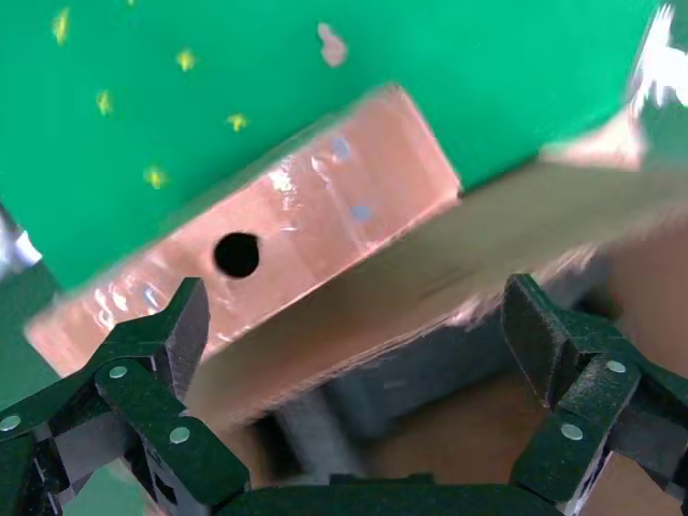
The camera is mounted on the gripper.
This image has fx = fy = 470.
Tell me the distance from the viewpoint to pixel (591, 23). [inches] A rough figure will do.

about 15 inches

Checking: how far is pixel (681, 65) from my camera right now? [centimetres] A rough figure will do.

about 38 centimetres

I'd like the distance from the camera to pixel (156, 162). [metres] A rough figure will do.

about 0.34 metres

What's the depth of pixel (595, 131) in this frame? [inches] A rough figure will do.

about 15 inches

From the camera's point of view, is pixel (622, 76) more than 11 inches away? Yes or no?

yes

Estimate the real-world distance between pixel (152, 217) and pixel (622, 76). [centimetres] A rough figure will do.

about 39 centimetres

